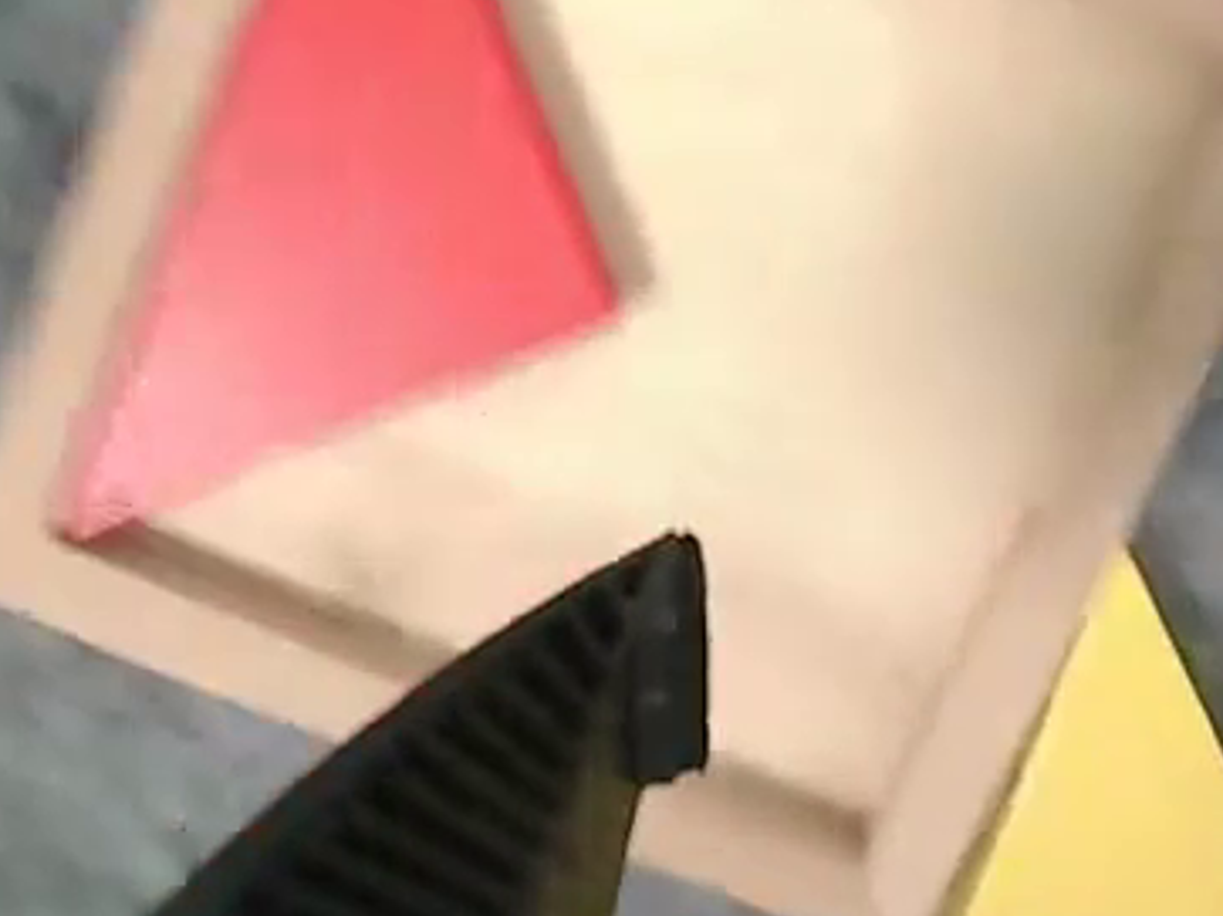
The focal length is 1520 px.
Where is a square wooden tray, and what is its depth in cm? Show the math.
Position in the image: (940, 143)
Endpoints: (126, 63), (1139, 502)
Size in the image = sqrt((1139 - 126)**2 + (502 - 63)**2) = 1104 px
True size ~ 12.4 cm
Distance = focal length * true size / size in the image = 1520 * 12.4 / 1104 = 17.1 cm
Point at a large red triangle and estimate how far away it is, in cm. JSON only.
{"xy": [380, 228], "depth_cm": 17.3}
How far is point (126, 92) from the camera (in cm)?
17.0
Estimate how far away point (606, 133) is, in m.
0.174
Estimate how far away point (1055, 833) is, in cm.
18.3
